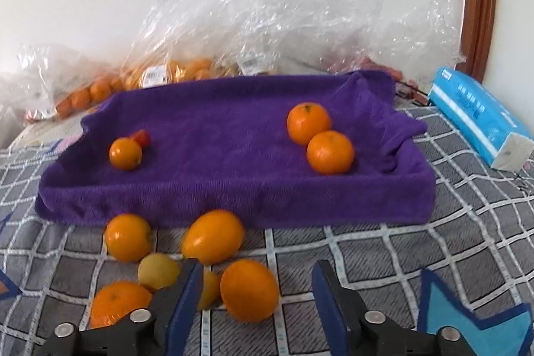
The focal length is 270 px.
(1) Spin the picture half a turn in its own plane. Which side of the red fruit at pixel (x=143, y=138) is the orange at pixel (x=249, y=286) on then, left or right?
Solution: left
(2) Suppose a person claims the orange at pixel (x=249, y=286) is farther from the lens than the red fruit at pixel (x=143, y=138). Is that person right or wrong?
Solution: wrong
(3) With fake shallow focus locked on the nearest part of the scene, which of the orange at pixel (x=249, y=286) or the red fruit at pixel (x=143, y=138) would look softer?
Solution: the red fruit
